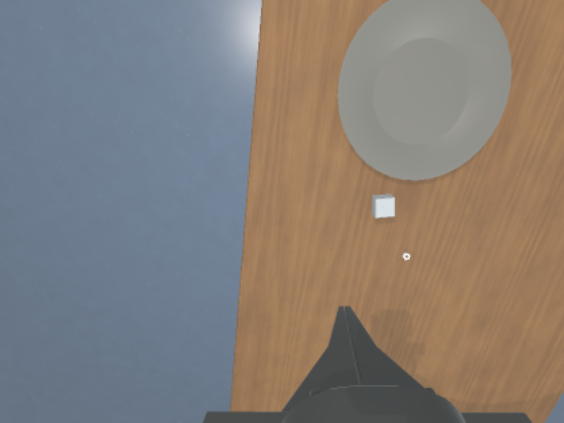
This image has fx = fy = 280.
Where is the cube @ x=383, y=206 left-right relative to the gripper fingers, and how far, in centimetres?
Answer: 7.7 cm right
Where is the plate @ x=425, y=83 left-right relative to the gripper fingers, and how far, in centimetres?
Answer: 12.3 cm right
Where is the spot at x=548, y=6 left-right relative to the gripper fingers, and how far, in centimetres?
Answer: 26.1 cm right
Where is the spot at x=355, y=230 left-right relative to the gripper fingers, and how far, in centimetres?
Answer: 4.3 cm right
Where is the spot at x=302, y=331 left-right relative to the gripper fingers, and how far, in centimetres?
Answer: 4.0 cm left
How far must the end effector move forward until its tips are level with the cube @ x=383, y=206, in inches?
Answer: 9.2 in
